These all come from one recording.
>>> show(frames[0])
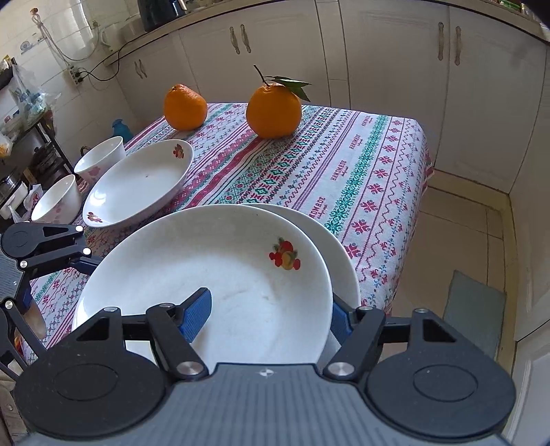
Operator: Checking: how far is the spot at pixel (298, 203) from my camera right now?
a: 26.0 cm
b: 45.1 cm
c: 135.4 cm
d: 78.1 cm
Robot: a
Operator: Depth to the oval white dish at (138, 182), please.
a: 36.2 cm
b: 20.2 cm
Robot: a
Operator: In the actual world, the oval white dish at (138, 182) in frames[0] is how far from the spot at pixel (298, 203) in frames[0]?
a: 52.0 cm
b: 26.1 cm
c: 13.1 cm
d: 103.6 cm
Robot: b
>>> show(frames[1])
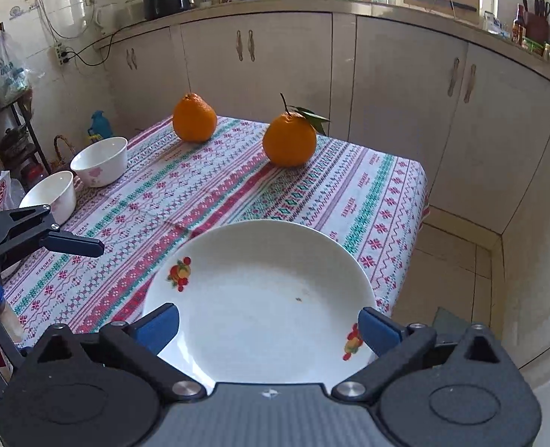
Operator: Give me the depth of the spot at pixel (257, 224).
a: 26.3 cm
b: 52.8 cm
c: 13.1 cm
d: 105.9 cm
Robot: a
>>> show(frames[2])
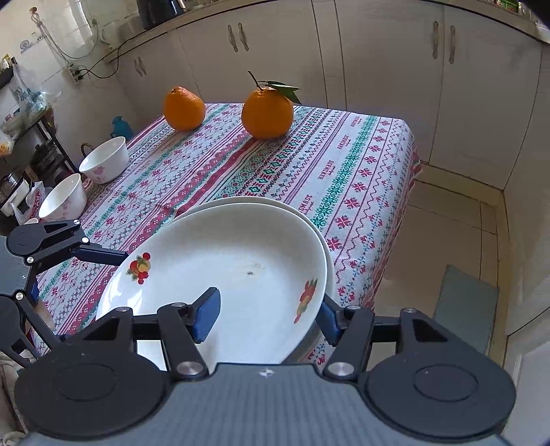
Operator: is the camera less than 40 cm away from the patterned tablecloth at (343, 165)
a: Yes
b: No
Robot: a
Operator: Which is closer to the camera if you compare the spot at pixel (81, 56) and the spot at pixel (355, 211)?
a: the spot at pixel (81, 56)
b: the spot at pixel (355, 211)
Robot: b
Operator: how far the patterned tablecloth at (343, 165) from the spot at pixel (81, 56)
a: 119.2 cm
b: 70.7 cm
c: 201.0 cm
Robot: c
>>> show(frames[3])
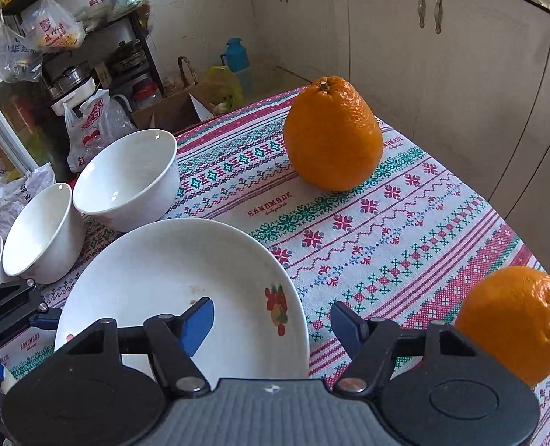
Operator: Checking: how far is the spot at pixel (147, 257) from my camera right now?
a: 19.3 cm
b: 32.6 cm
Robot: a
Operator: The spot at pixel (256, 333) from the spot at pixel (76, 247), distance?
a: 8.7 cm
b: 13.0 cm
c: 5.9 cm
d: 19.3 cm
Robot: d
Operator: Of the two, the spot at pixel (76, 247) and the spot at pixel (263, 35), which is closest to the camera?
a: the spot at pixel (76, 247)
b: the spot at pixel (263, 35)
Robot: a
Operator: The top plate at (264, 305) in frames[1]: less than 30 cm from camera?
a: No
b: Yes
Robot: b
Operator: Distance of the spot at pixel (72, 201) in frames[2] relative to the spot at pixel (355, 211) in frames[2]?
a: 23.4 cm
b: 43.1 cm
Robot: b
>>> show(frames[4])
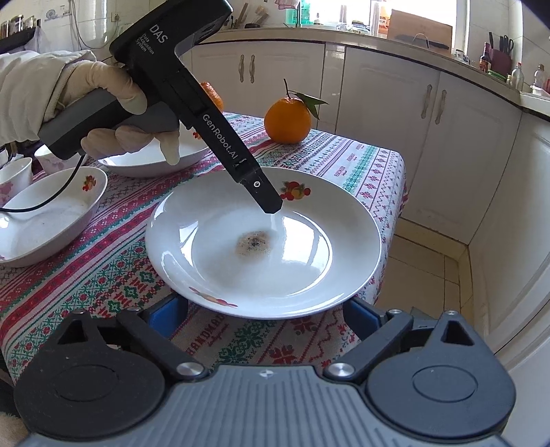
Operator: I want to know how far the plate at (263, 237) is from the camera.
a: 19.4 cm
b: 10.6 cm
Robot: a
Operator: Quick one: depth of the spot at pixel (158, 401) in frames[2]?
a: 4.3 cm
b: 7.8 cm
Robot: a
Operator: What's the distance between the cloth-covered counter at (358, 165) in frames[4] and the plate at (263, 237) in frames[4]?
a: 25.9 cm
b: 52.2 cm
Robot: a
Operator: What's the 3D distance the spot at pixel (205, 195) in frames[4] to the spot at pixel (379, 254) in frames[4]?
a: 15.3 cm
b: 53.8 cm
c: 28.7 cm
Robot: a
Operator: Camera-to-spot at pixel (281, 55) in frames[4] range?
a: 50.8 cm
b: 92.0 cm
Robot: b
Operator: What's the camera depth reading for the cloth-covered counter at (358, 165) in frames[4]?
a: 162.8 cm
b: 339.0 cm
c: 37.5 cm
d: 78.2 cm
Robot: c
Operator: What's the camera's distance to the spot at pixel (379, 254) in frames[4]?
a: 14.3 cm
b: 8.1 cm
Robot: a
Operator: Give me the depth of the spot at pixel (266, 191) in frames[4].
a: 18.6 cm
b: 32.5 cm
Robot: a
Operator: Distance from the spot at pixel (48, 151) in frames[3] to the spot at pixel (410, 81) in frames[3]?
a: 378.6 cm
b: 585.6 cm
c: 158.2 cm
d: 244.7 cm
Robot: c
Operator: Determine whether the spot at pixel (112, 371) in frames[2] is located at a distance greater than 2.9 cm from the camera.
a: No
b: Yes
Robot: b
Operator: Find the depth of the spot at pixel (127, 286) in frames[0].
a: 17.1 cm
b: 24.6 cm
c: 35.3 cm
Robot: a
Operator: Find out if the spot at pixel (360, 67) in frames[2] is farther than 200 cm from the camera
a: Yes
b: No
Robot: b
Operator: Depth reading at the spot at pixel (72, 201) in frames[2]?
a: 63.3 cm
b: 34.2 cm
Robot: b
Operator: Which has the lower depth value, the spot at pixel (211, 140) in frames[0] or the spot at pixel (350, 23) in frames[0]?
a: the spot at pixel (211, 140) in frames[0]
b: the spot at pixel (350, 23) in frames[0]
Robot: a
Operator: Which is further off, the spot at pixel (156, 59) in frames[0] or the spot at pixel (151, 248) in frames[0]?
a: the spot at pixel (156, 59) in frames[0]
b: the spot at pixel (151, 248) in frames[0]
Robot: a
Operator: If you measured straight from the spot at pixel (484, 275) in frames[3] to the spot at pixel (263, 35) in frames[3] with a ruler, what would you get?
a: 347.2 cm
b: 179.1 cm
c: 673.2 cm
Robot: b
